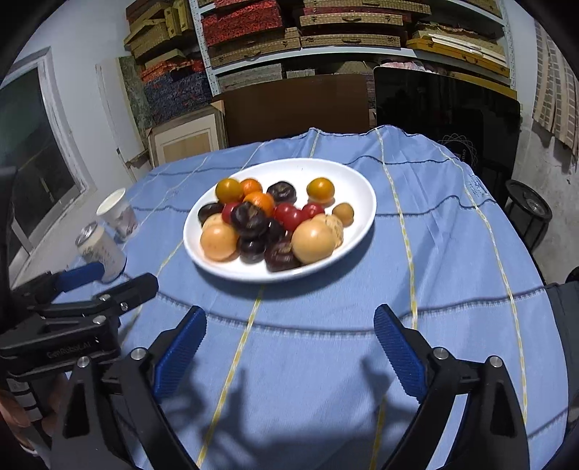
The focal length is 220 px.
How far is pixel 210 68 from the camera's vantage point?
3.126ft

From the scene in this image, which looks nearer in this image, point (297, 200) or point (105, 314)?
point (105, 314)

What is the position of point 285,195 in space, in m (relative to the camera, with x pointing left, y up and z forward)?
(0.008, 0.071, 0.306)

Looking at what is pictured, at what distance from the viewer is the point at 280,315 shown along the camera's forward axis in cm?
20.9

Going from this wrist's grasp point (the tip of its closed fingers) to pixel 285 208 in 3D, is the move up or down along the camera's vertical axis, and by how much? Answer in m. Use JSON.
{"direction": "up", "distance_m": 0.079}

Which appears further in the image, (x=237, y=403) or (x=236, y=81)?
(x=236, y=81)

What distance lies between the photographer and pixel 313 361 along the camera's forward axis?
0.563ft

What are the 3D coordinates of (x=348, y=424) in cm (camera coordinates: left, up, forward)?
(-4.4, -13.6, 12.5)

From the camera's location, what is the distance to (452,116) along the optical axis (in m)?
0.796

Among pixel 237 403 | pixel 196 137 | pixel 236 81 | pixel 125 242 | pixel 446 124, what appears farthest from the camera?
pixel 196 137

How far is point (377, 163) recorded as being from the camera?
38.1cm

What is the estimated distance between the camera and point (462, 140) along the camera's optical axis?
855 mm

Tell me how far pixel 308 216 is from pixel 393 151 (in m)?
0.311

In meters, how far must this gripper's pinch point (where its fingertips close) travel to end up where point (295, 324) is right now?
0.079

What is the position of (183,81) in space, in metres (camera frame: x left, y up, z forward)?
(0.724, 1.116, 1.061)

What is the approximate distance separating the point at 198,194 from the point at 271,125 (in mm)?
947

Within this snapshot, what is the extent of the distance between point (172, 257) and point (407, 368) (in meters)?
0.314

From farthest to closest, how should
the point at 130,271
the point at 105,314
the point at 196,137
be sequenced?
the point at 196,137
the point at 130,271
the point at 105,314

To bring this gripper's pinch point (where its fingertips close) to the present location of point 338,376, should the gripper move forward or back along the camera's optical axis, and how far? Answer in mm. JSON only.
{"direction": "forward", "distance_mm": 29}

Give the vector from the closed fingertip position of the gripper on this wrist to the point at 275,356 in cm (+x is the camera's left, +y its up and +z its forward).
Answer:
(1.5, -6.1, 5.1)

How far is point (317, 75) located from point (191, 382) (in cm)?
131.0

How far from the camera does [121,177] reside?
1149mm

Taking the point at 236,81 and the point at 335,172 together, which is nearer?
the point at 335,172

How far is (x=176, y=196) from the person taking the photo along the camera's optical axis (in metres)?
0.433

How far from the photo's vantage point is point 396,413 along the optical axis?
0.402ft

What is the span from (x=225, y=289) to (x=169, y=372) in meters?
0.177

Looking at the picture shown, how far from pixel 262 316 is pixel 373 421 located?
142 mm
